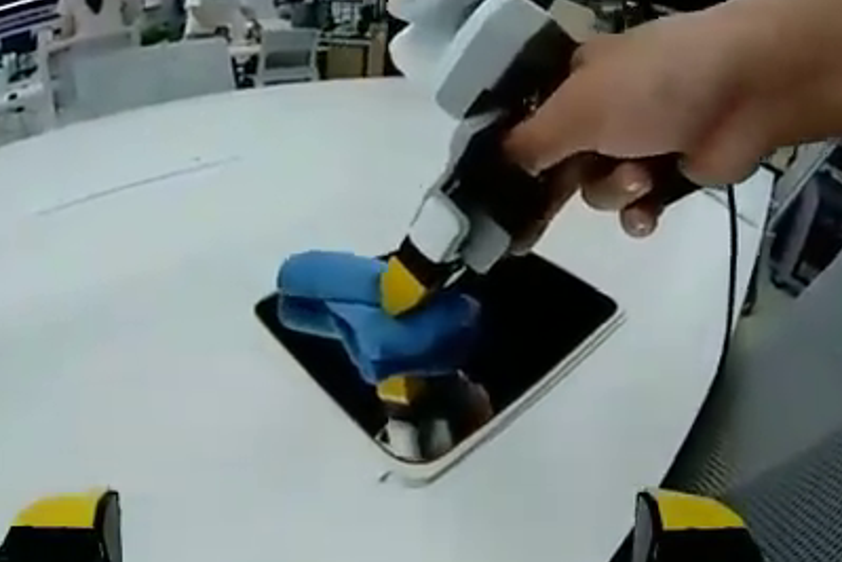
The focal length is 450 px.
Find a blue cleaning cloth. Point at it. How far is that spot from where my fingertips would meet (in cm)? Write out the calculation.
Where the fingertips would meet: at (362, 495), depth ≈ 12.4 cm
Blue cleaning cloth: at (328, 290), depth ≈ 27.5 cm
Forward = object depth − fingertip depth = 27.5 − 12.4 = 15.1 cm
Right of the fingertips ≈ -2.4 cm
Down from the fingertips ≈ -7.0 cm
Straight-line distance = √(forward² + right² + down²) = √(15.1² + (-2.4)² + (-7.0)²) = 16.8 cm
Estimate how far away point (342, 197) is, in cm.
47.6
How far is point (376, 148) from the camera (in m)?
0.64
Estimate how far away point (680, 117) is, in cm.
11.8
